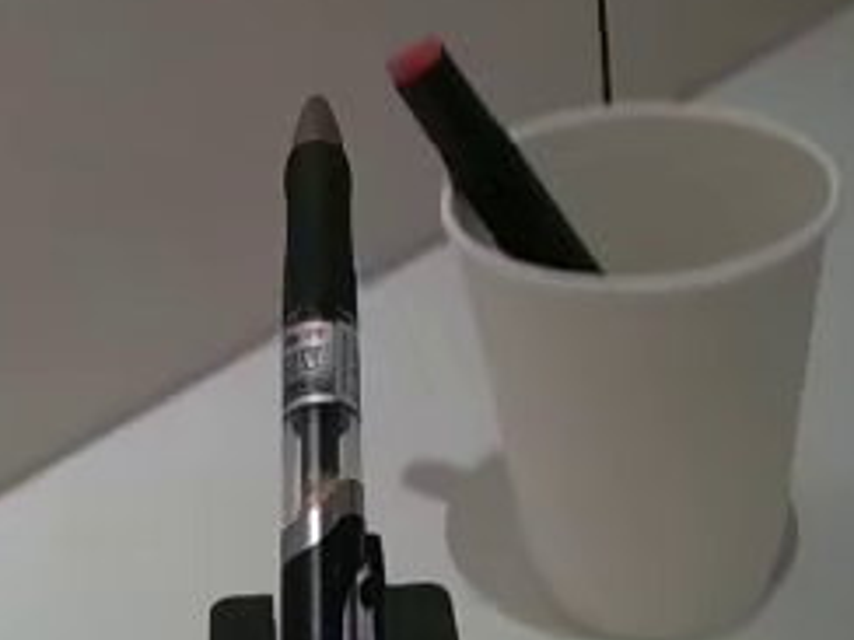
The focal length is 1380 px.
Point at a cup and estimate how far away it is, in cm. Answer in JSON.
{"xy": [642, 375], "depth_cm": 29.1}
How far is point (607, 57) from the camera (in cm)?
57.2
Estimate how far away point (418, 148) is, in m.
0.516
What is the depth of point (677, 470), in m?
0.306
